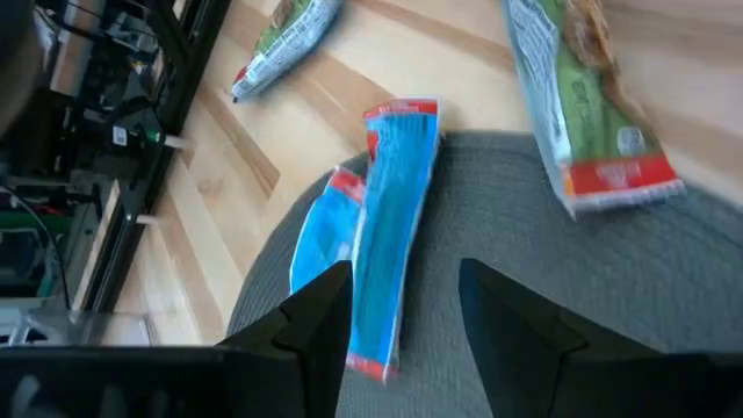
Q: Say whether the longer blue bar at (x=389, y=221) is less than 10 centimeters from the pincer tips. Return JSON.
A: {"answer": true}
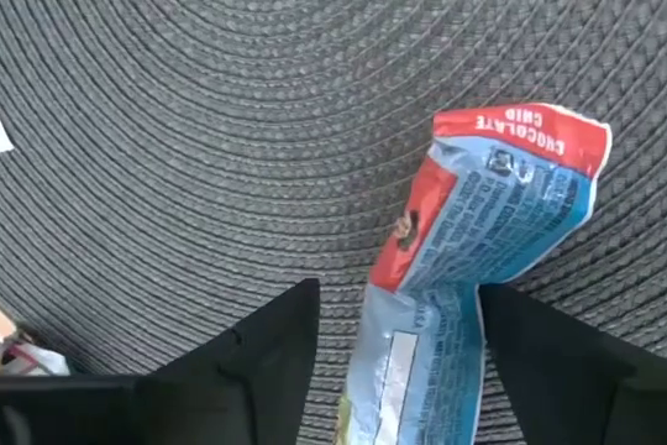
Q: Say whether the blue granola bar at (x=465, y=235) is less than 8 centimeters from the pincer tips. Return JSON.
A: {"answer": true}
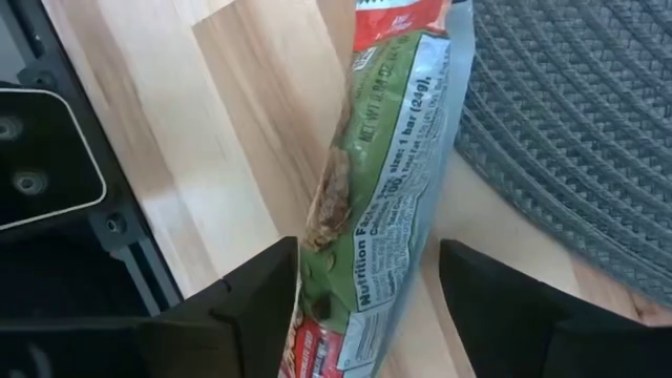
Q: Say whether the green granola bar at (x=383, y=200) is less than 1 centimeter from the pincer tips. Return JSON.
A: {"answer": false}
